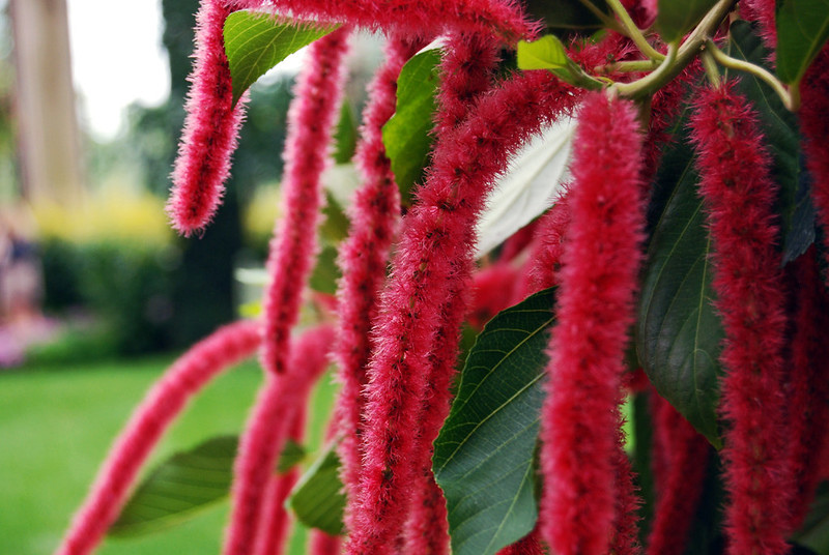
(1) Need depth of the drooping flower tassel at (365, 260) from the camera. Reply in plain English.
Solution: That's 558 millimetres.
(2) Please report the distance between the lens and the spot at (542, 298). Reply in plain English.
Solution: Looks like 514 millimetres.
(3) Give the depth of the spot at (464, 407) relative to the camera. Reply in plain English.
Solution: The camera is 520 millimetres from the spot at (464, 407).
